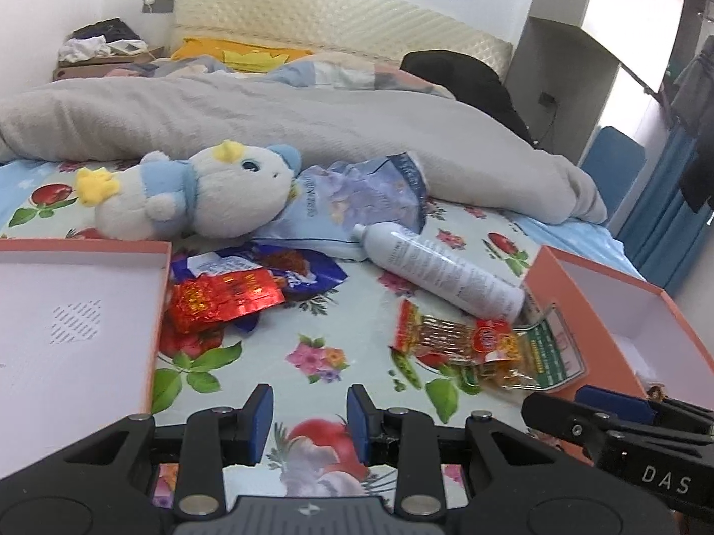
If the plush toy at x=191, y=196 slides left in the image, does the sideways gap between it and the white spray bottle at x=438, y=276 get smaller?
no

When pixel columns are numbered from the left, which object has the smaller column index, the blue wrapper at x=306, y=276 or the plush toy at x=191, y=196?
the plush toy

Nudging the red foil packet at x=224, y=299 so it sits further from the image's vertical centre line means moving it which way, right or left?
left

